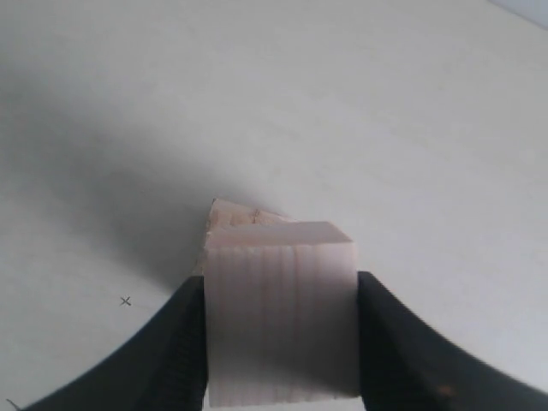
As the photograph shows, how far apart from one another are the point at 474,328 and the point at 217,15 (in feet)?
1.13

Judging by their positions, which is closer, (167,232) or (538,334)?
(167,232)

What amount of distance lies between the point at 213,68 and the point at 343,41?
0.12 m

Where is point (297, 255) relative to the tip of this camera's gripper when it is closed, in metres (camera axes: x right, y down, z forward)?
(0.005, -0.017, -0.012)

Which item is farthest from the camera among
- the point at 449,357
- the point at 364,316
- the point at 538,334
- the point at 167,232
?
the point at 538,334

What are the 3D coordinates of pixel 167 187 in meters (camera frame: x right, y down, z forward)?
(-0.086, -0.002, 0.343)

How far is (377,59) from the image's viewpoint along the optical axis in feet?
1.24

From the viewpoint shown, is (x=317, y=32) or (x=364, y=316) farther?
(x=317, y=32)

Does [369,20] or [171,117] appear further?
[369,20]

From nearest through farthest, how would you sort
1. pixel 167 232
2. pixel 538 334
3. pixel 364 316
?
1. pixel 364 316
2. pixel 167 232
3. pixel 538 334

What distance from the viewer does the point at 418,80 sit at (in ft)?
1.24

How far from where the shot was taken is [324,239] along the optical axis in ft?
0.38

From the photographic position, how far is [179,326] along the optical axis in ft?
0.29

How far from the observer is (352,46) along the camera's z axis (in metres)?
0.38

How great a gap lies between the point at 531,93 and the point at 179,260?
347 mm

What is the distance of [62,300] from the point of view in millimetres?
324

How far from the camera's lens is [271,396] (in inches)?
2.54

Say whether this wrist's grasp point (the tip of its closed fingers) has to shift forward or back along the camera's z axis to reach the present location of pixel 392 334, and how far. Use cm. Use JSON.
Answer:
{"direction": "back", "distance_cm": 3.6}

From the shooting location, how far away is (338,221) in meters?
0.35

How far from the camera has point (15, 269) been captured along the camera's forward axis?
32.3 centimetres

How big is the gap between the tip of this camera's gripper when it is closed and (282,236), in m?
0.02

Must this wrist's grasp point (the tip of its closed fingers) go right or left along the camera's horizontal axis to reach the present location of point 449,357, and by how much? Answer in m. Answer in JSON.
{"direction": "right", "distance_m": 0.030}

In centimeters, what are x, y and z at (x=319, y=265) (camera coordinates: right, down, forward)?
(1.2, 2.0, 10.8)

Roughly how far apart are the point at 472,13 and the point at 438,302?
0.26 m

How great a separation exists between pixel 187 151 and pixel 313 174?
107 millimetres

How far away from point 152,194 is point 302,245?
0.26m

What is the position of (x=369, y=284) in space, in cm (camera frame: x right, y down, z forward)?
(2.5, 2.5, 10.9)
